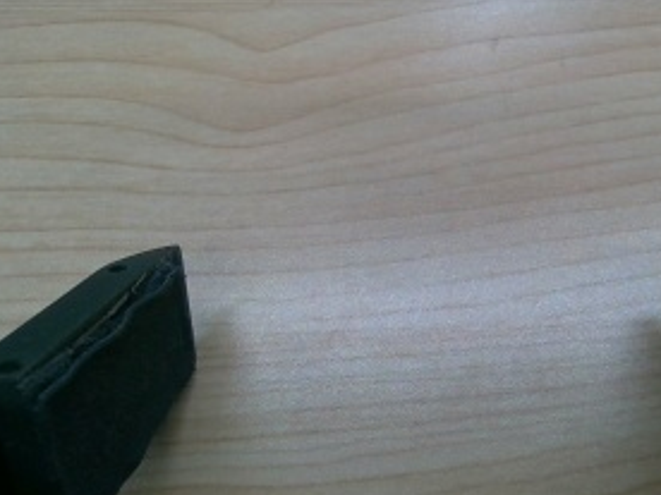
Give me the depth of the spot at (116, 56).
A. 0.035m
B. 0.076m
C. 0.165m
C.
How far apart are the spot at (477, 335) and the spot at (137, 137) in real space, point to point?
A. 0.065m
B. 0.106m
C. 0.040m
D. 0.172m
B.
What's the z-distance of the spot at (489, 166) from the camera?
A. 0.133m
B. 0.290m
A.
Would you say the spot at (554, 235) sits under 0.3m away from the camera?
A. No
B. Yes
B.
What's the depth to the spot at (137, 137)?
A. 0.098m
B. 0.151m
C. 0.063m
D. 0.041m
B.
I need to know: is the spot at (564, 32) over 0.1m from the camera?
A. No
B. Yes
B.
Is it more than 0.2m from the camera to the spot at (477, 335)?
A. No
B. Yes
A.
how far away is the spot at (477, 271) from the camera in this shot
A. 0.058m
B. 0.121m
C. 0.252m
B.
